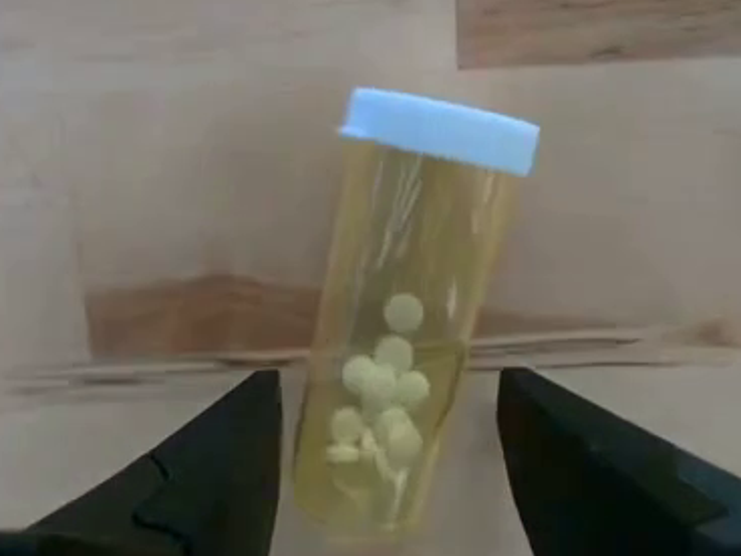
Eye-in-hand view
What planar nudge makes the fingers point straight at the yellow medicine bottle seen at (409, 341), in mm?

1 mm to the right; 11 mm up

